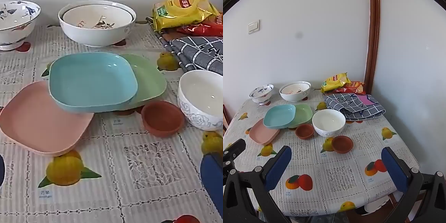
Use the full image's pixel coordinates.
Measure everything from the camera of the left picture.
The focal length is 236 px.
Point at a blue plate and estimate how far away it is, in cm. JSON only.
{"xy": [93, 81], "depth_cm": 41.3}
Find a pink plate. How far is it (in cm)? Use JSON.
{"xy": [42, 123], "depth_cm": 37.5}
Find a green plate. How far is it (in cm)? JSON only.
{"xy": [151, 79], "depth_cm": 47.2}
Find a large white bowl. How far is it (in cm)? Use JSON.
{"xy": [96, 22], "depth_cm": 64.6}
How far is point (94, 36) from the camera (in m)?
0.52
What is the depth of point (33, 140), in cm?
35.2
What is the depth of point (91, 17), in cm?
64.5
